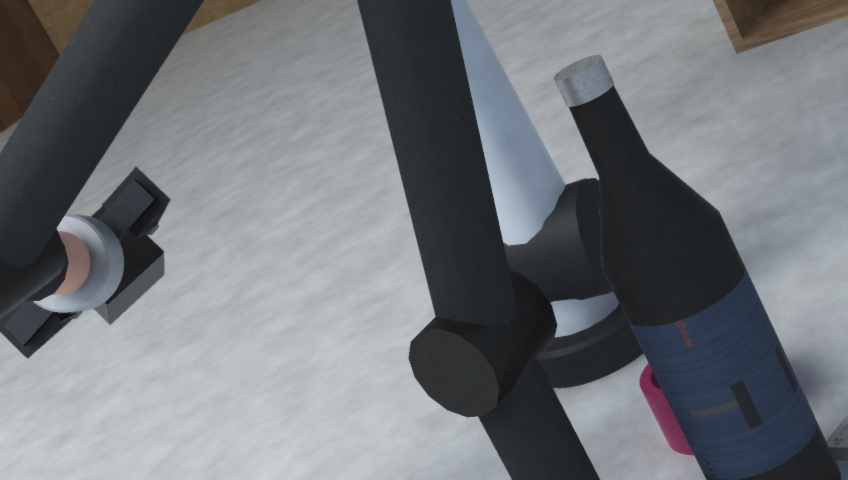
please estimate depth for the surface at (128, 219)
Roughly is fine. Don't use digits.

forty-one inches

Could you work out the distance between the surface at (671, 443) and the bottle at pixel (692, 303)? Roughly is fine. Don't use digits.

nine inches

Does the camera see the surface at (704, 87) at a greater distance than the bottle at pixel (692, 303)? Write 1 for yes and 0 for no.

1

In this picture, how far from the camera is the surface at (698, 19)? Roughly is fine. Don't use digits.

eighty-four inches

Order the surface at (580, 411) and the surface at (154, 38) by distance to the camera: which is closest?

the surface at (154, 38)

